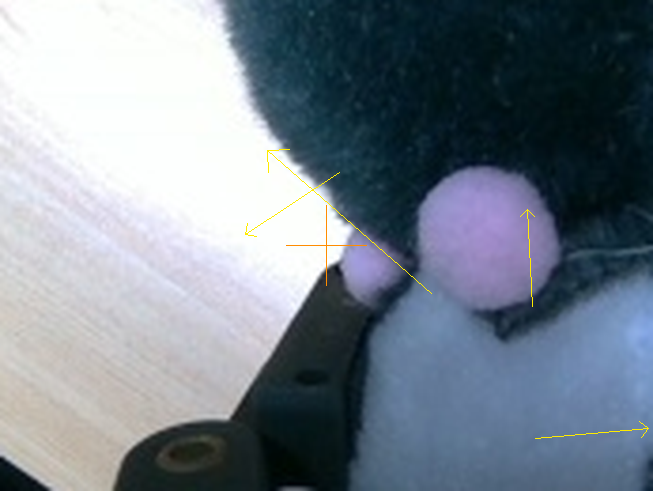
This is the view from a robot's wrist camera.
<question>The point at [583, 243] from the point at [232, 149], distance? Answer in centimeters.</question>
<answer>21 cm.</answer>
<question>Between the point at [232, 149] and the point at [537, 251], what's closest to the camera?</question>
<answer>The point at [537, 251].</answer>
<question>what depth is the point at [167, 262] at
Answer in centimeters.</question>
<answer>28 cm.</answer>
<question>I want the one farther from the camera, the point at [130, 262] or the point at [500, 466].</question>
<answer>The point at [130, 262].</answer>
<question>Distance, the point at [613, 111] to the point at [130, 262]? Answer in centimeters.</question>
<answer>24 cm.</answer>
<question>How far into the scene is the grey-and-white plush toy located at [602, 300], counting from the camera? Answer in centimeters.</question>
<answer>6 cm.</answer>
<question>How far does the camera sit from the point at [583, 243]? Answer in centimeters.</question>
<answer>6 cm.</answer>
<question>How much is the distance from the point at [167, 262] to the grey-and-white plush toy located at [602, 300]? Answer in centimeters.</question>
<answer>23 cm.</answer>
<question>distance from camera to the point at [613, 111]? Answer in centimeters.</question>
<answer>6 cm.</answer>
